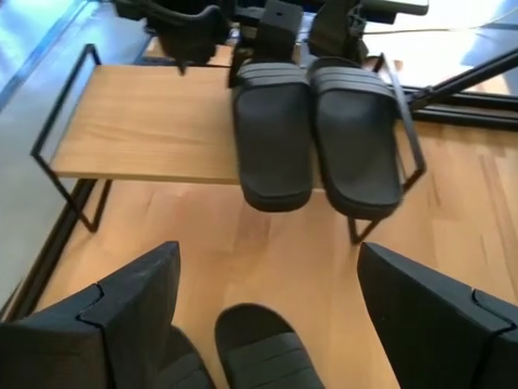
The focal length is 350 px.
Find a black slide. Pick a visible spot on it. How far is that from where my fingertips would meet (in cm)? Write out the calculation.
Where the fingertips would meet: pixel (261, 259), depth ≈ 11.0 cm
Black slide: pixel (263, 354), depth ≈ 37.4 cm
Forward = object depth - fingertip depth = 37.4 - 11.0 = 26.4 cm
Right of the fingertips ≈ 2.7 cm
Down from the fingertips ≈ 14.9 cm
Straight-line distance = √(forward² + right² + down²) = √(26.4² + 2.7² + 14.9²) = 30.4 cm
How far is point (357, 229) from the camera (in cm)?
51.4
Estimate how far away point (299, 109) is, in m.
0.399
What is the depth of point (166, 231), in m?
0.519
